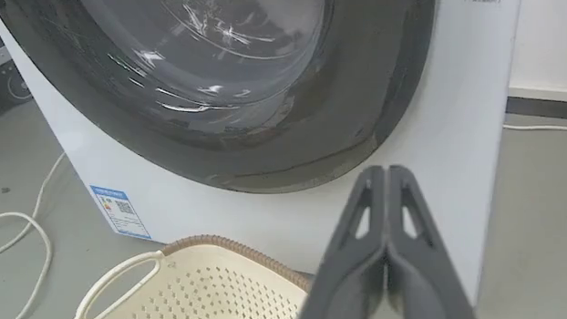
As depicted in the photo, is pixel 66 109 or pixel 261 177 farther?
pixel 66 109

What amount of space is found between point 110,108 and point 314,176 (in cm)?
26.2

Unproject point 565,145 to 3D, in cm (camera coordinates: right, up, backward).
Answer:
(57.3, 2.9, -82.5)

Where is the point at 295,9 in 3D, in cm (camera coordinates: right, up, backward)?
(1.3, 15.1, -45.4)

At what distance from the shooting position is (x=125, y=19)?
0.553m

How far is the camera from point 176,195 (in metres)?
0.683

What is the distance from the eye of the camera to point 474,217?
0.469 m

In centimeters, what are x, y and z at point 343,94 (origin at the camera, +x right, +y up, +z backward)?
(5.1, 5.7, -38.6)

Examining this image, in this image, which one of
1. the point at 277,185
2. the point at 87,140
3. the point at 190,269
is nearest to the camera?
the point at 277,185

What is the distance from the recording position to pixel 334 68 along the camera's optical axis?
38.0 cm

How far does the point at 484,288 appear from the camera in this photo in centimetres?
62.5

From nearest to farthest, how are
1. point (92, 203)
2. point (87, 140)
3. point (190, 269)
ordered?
point (190, 269)
point (87, 140)
point (92, 203)

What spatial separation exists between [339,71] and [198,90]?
0.736 feet

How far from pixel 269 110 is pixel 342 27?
12.9 centimetres

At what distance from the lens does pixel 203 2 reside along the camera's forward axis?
19.86 inches

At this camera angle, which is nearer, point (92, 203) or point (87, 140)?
point (87, 140)

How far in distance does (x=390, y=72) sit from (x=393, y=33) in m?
0.032

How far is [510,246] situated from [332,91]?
47.0 centimetres

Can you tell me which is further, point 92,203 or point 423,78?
point 92,203

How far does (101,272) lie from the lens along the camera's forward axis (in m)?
0.814

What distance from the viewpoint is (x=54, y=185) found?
105.2cm

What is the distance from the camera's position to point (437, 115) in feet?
1.351

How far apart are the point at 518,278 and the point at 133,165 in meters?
0.586
